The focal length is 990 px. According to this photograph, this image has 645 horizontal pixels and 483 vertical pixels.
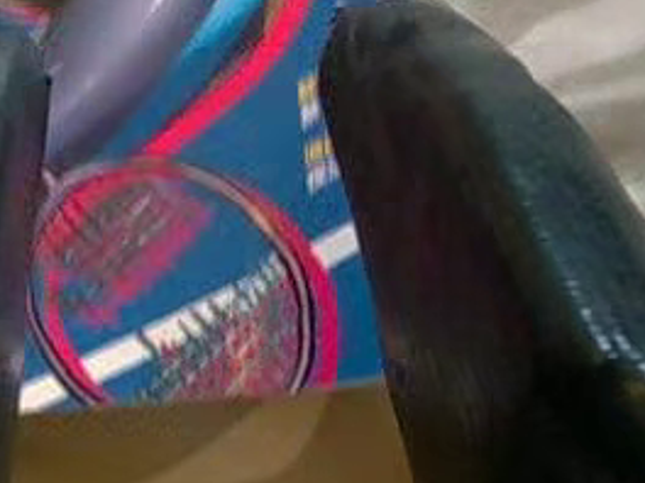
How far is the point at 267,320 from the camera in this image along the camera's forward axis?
15.5 centimetres

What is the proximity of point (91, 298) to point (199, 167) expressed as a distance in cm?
2.8

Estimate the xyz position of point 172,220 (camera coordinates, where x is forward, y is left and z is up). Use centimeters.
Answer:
(15.8, 2.5, 0.3)

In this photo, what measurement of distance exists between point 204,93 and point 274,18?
18 mm

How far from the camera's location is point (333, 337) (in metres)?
0.15

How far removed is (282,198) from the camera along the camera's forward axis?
6.20 inches

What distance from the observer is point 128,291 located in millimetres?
157

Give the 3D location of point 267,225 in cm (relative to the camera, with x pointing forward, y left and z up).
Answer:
(15.7, 0.9, 0.3)

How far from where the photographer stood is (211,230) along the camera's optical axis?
0.516 feet

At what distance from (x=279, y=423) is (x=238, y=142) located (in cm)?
4.8

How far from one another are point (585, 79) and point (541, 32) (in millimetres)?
11

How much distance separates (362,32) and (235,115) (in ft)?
0.23

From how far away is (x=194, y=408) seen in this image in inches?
6.56

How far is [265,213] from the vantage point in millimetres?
157

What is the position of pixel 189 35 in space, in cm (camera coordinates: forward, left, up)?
(16.2, 2.3, 3.5)

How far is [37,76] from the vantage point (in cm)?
8.8

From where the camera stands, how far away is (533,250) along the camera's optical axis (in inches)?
2.49

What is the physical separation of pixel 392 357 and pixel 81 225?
84 millimetres
